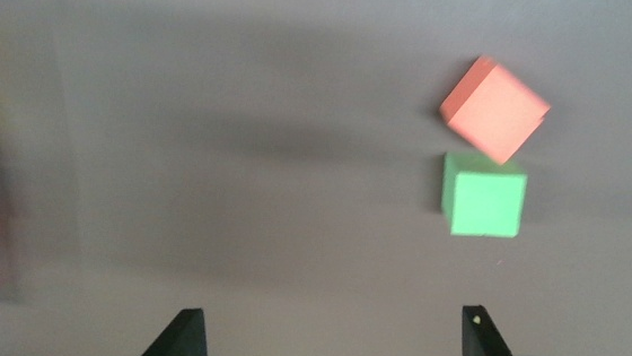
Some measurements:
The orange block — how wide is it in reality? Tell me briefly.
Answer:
Somewhere near 7.5 centimeters.
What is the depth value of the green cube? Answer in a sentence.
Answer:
Its depth is about 37.6 centimeters.
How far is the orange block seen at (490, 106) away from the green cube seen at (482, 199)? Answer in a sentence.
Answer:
It comes to 8.2 centimeters.
